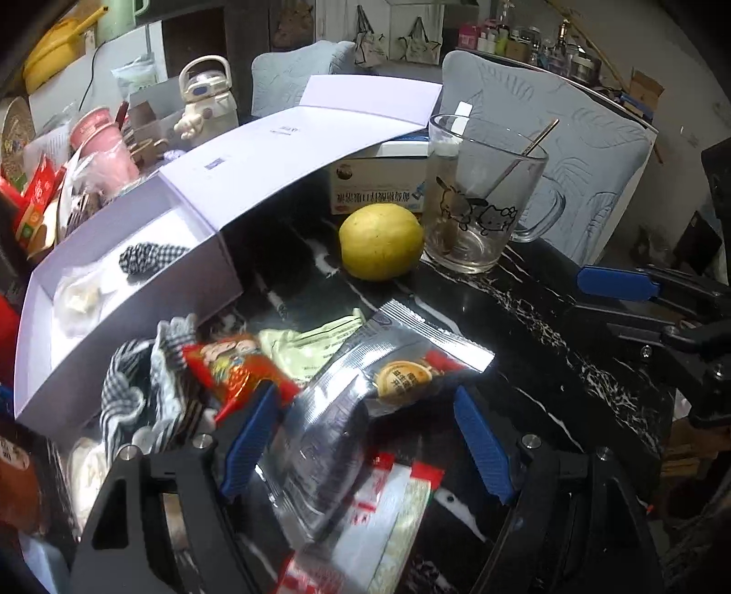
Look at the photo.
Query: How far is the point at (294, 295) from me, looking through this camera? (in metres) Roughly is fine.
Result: 0.20 metres.
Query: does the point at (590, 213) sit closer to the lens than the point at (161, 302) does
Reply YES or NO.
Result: NO.
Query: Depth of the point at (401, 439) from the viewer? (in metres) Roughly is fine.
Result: 0.14 metres.
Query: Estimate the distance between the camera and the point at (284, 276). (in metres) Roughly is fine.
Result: 0.21 metres.
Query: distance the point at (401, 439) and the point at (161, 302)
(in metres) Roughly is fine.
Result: 0.17 metres.
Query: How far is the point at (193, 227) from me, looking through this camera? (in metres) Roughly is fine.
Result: 0.21 metres.
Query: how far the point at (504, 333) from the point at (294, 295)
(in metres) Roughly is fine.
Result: 0.16 metres.
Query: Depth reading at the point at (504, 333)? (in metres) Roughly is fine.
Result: 0.18 metres.
